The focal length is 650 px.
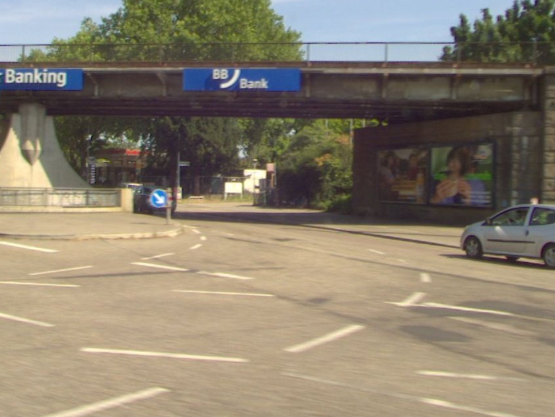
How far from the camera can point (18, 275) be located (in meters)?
10.4

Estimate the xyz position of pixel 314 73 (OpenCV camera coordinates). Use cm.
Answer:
(156, -548, 2752)

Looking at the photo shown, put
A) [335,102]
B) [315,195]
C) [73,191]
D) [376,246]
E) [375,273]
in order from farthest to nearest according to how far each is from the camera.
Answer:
[315,195] > [335,102] > [73,191] > [376,246] > [375,273]

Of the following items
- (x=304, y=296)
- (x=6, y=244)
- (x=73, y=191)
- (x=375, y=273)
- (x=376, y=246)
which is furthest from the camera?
(x=73, y=191)

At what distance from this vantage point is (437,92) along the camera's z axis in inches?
1092

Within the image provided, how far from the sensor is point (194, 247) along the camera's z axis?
633 inches

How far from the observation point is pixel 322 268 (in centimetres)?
1260

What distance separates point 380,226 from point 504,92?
731cm

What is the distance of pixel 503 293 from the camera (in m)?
10.3

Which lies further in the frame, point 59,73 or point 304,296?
point 59,73

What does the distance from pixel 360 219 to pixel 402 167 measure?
3.27 m

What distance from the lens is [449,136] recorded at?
97.9ft

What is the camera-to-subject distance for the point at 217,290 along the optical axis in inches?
366

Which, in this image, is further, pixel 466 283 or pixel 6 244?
pixel 6 244

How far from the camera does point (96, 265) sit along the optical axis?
38.8ft

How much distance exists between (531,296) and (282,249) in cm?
741

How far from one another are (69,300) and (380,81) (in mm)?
21921

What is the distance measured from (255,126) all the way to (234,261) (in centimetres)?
5378

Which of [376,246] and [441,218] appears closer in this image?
[376,246]

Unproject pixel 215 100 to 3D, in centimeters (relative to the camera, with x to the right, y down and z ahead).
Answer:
(-315, -519, 3216)

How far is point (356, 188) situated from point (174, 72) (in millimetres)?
12719

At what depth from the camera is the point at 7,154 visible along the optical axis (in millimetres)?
28707

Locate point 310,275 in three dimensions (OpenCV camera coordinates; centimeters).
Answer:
(54, 111, 1139)
